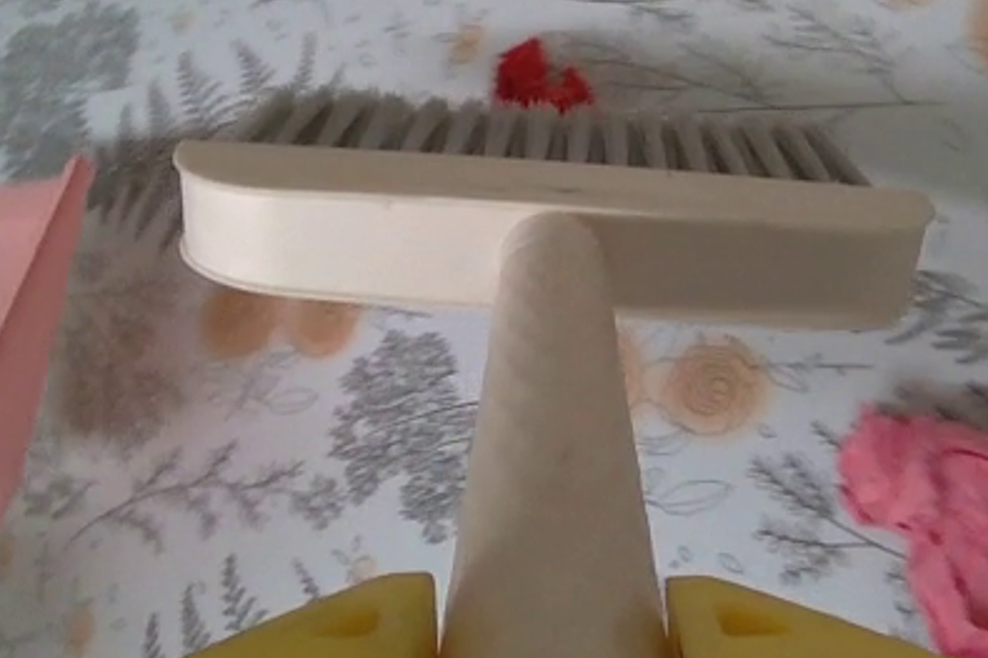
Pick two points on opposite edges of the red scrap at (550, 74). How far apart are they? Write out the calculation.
True span ≈ 3.0 cm
Edge pixels: (496, 68), (583, 79)
Apparent span = sqrt((583 - 496)^2 + (79 - 68)^2) = 88 px
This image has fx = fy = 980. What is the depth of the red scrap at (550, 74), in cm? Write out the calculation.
Depth = focal length * true span / apparent span = 980 * 3.0 / 88 = 33.4 cm
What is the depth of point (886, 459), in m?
0.23
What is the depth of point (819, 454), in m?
0.26
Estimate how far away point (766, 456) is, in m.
0.27
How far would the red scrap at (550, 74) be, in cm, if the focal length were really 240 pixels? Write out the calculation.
Depth = focal length * true span / apparent span = 240 * 3.0 / 88 = 8.2 cm
